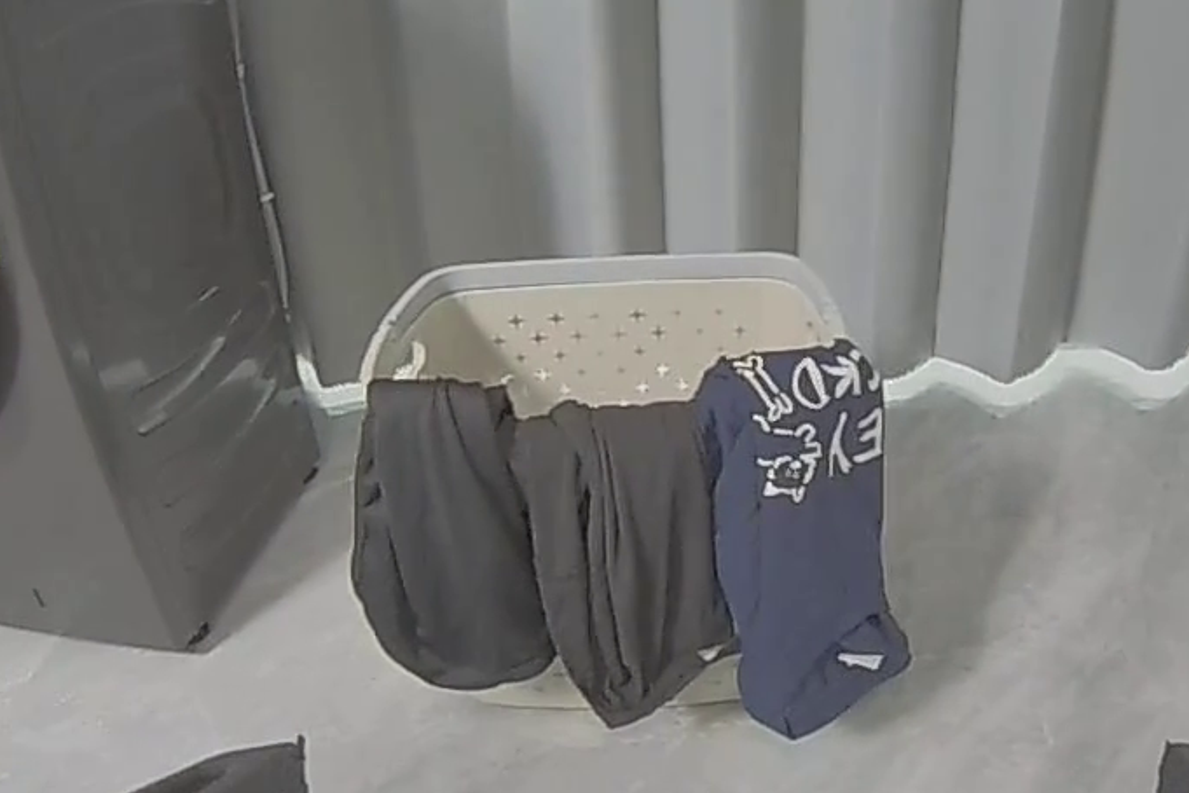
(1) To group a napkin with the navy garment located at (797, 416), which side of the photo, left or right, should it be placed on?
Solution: right
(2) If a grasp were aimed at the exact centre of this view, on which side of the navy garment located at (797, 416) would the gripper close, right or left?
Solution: left
